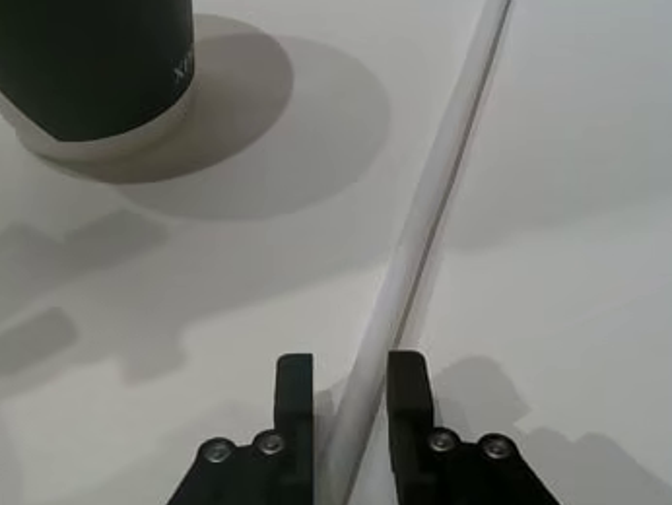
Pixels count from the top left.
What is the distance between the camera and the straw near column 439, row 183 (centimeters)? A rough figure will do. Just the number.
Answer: 23
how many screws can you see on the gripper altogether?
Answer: four screws
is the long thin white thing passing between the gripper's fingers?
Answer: yes, it runs between the two fingers.
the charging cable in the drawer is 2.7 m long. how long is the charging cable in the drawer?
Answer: 2.7 m
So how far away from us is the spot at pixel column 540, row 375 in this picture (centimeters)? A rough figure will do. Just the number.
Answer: 19
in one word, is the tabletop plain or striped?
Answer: plain
